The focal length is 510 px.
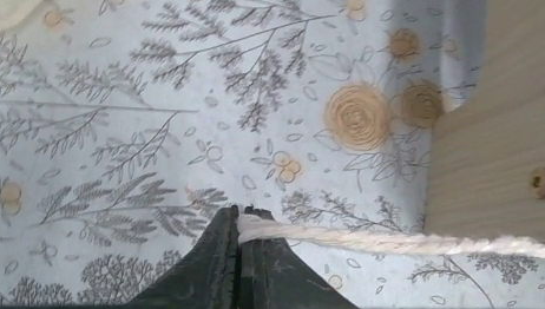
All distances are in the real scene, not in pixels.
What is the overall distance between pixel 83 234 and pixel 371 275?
6.03 inches

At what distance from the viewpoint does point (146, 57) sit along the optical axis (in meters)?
0.28

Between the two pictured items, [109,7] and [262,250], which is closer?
[262,250]

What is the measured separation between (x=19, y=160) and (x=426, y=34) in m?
0.24

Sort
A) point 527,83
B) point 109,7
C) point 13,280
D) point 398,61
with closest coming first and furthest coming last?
1. point 527,83
2. point 13,280
3. point 109,7
4. point 398,61

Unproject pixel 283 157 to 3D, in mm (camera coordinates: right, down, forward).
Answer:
(6, 2, 280)

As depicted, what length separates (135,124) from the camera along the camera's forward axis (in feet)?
0.89

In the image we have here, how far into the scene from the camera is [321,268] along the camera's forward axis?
10.70 inches

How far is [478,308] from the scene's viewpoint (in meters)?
0.28

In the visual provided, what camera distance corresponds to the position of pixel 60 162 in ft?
0.85

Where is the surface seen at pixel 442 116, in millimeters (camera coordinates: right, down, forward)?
(100, -22, 301)

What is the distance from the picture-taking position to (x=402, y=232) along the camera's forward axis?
28.3 centimetres

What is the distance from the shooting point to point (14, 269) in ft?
0.81

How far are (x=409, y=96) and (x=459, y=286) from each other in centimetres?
11.1

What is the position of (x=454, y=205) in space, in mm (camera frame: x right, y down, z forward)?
(90, 26, 255)

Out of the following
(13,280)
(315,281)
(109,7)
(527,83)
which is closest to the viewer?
(315,281)

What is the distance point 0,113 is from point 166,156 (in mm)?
89

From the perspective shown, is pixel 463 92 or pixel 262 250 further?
pixel 463 92

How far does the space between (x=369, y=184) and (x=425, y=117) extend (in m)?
0.05

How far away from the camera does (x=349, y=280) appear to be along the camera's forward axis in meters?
0.27

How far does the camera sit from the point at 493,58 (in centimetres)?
24.3

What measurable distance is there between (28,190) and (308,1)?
0.616 ft
